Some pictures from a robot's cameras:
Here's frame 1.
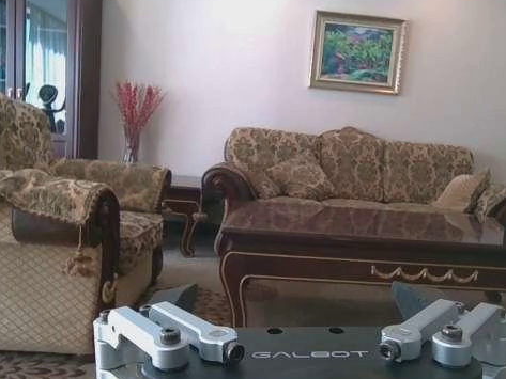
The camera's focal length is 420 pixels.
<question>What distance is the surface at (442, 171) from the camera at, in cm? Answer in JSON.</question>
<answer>{"value_cm": 339}</answer>
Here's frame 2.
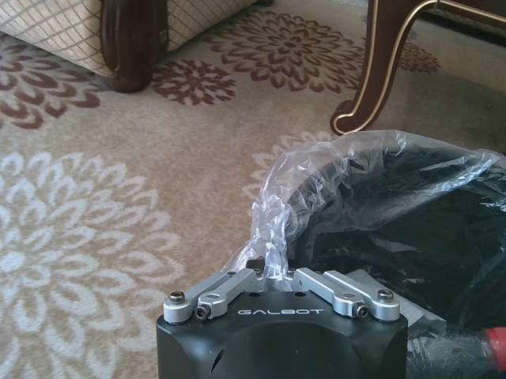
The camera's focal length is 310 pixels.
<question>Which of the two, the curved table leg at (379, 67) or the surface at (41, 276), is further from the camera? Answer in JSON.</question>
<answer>{"value": "curved table leg at (379, 67)"}</answer>
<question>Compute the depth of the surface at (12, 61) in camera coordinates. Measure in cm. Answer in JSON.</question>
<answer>{"value_cm": 72}</answer>
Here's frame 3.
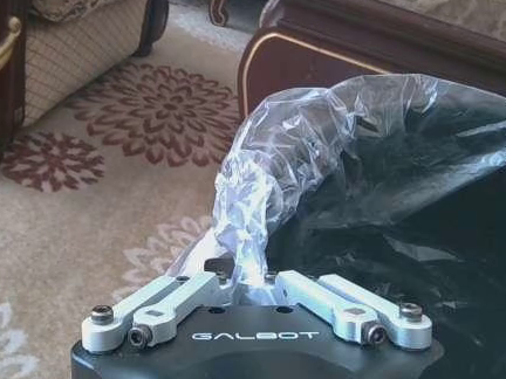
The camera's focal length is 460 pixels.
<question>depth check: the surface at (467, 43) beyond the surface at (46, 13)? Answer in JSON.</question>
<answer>{"value": false}</answer>
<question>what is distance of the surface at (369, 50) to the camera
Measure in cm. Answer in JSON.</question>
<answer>{"value_cm": 75}</answer>
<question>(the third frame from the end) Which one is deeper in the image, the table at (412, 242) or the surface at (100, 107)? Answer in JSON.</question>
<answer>{"value": "surface at (100, 107)"}</answer>
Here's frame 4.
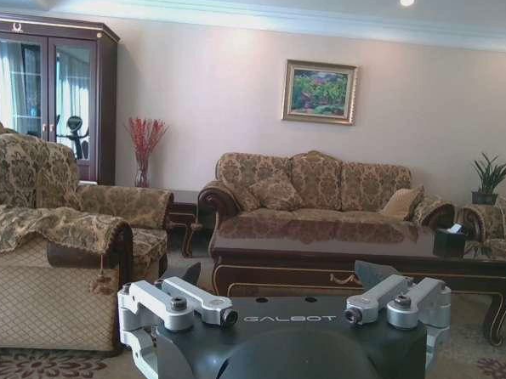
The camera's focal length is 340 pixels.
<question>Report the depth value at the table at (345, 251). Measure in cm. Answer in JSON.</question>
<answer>{"value_cm": 174}</answer>
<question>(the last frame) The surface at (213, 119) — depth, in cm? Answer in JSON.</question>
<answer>{"value_cm": 368}</answer>
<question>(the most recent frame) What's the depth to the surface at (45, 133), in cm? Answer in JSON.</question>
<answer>{"value_cm": 323}</answer>
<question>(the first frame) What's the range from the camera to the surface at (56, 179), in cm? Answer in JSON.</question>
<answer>{"value_cm": 139}</answer>
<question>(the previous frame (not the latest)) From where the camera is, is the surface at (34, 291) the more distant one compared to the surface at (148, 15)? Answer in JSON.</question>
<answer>{"value": false}</answer>
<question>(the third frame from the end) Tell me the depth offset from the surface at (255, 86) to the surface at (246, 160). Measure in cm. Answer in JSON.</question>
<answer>{"value_cm": -20}</answer>
